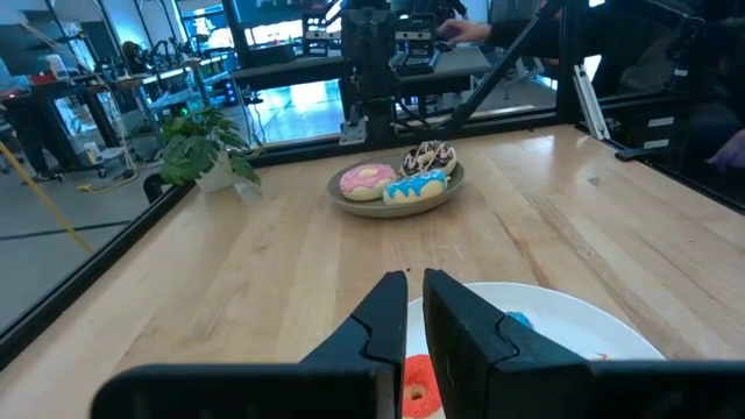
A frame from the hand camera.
the red donut at (419, 390) above/below tool axis (wrist cam): 123 millimeters down
the red donut at (419, 390) distance along gripper axis: 80 millimeters
lateral correction for the red donut at (419, 390): right
